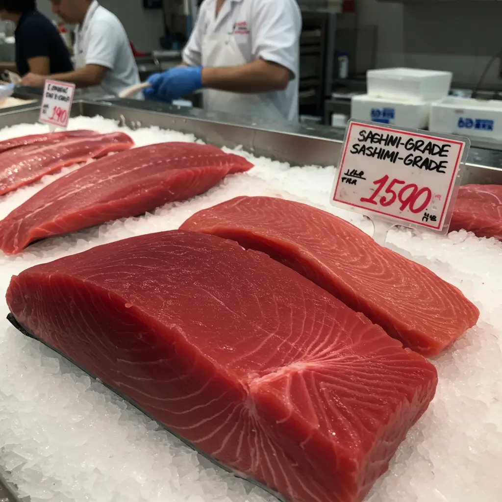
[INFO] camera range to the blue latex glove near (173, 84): 2.03 metres
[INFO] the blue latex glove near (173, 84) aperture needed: 0.08 metres
